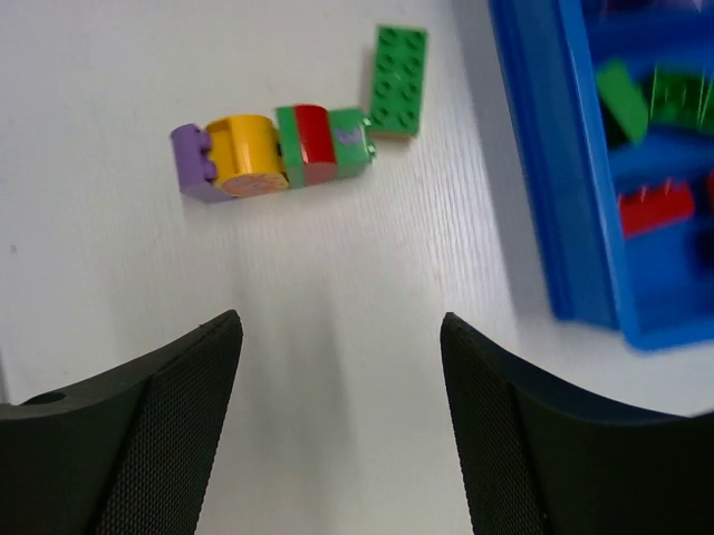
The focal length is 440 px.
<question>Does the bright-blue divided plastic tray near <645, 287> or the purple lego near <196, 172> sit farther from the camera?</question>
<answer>the bright-blue divided plastic tray</answer>
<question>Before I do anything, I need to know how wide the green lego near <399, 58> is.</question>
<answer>1.2 inches</answer>
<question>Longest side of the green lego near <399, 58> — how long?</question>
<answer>2.6 inches</answer>
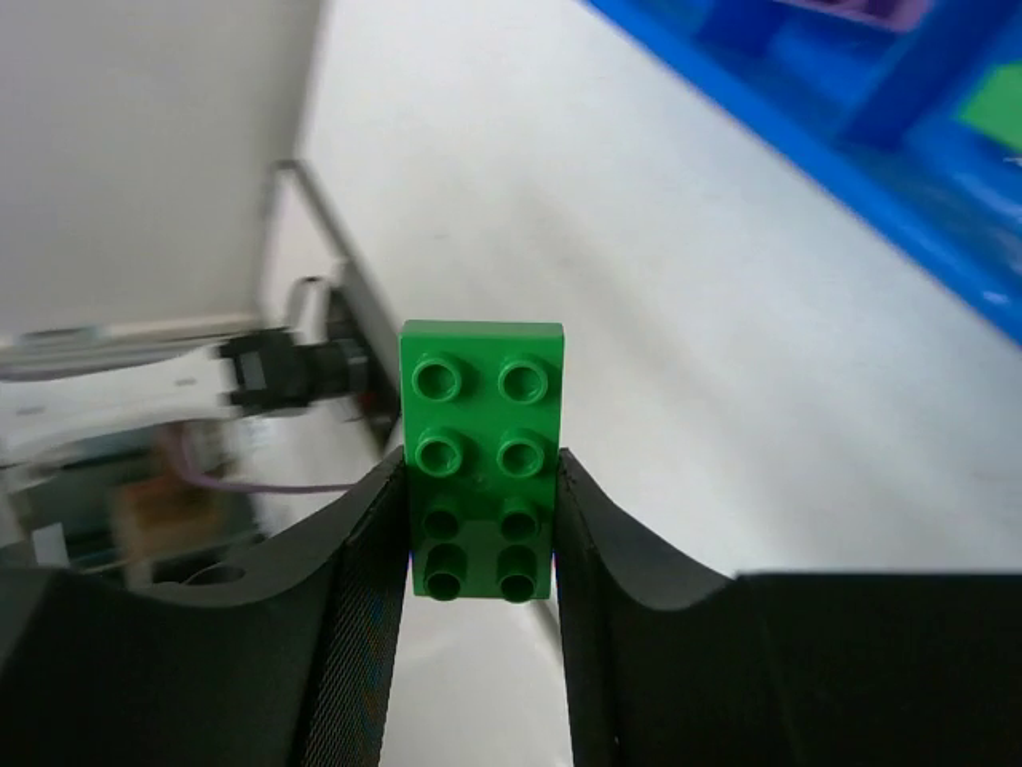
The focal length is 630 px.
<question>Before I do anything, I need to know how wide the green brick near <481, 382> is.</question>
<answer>1.2 inches</answer>
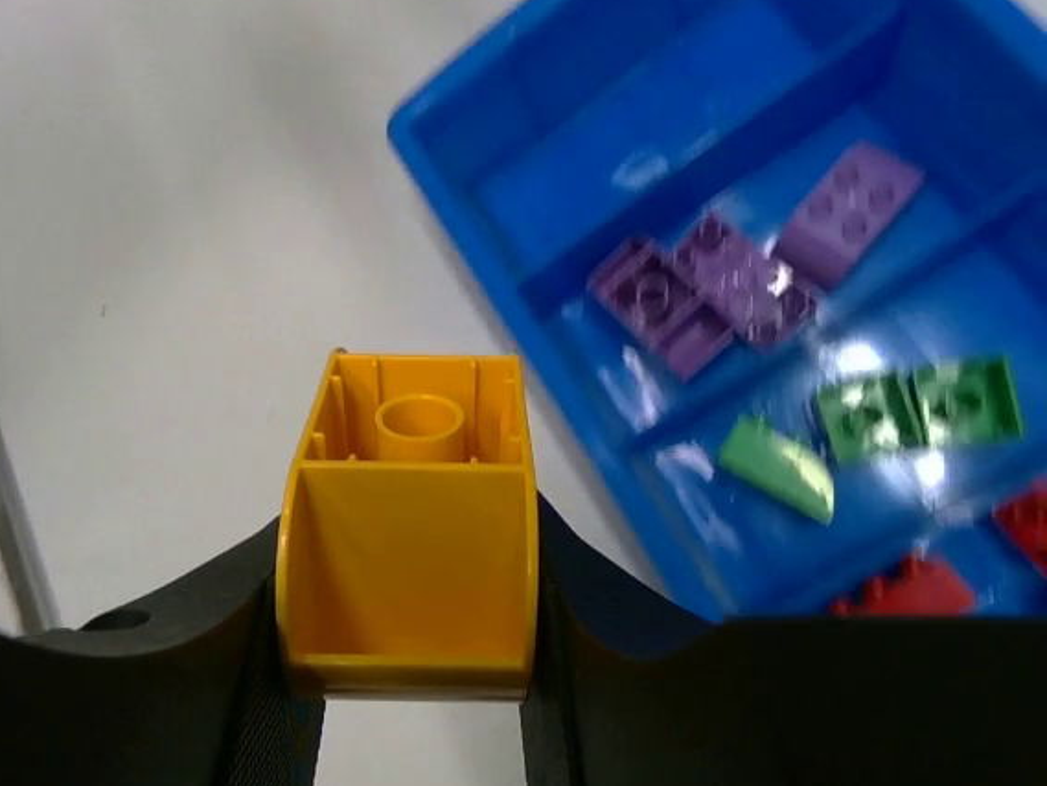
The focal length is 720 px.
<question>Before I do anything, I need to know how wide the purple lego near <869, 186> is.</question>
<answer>1.3 inches</answer>
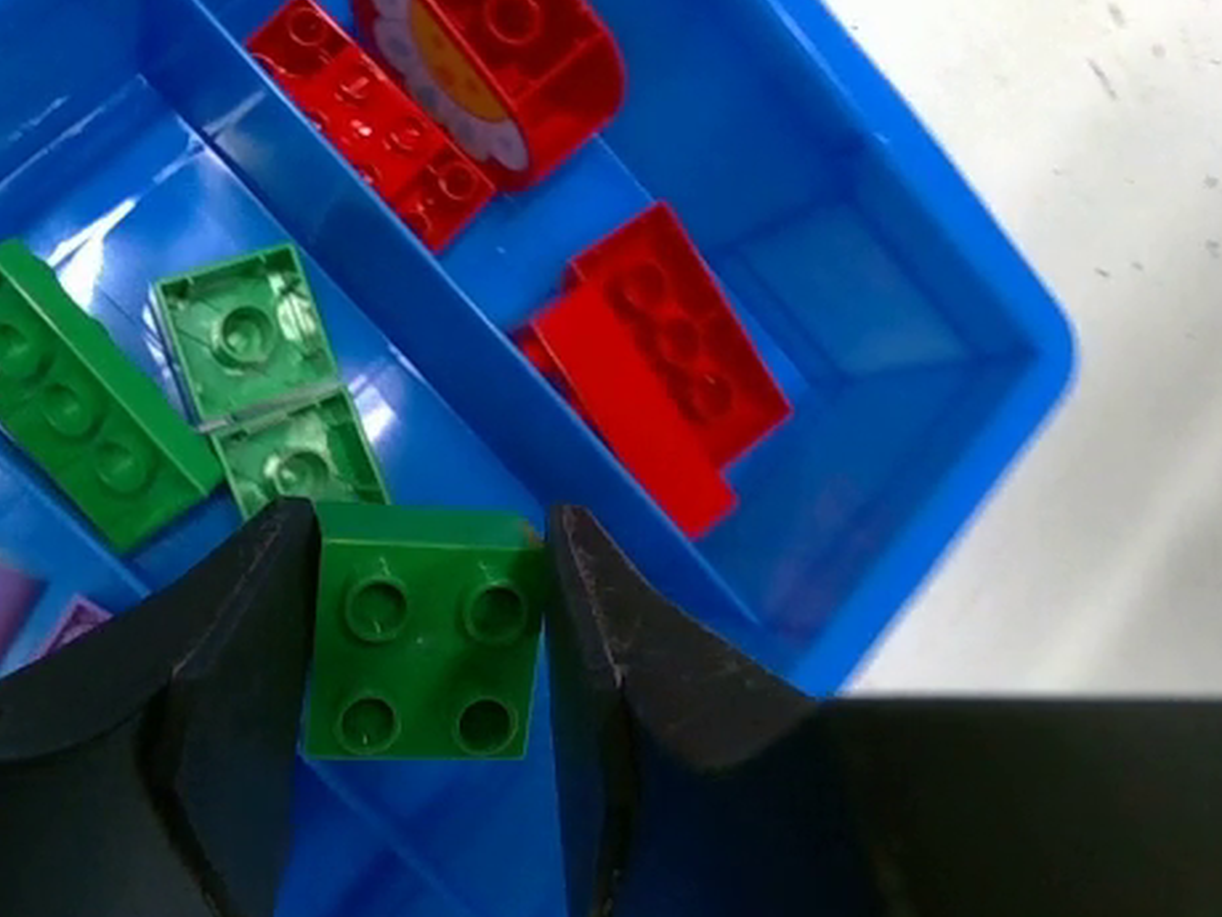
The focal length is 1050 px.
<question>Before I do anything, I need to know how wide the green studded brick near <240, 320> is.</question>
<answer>1.3 inches</answer>
